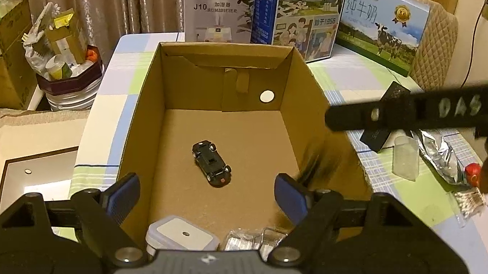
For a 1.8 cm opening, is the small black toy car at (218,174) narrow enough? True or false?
false

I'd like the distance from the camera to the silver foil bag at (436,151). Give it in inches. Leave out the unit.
13.9

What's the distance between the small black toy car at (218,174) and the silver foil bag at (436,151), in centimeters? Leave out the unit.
40.3

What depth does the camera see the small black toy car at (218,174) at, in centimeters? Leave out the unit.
34.4

